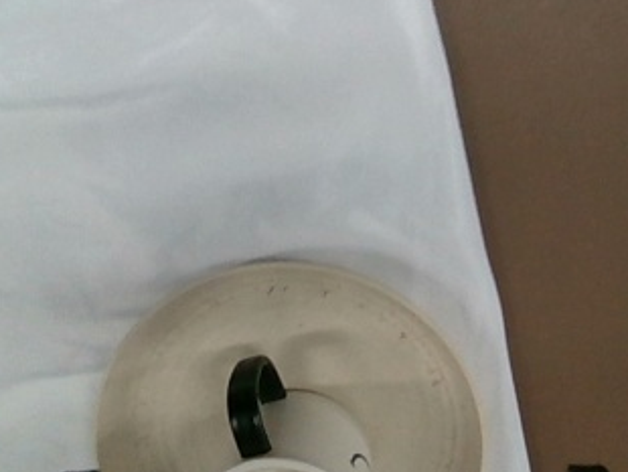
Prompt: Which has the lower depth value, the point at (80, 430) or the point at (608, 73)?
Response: point at (608, 73)

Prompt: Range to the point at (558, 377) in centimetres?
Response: 46.0

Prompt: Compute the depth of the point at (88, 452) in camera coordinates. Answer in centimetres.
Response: 50.3

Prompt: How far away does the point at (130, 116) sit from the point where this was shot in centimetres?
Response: 44.4

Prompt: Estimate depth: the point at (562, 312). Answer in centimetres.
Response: 44.9

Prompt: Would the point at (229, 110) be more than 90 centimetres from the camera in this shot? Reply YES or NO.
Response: NO.

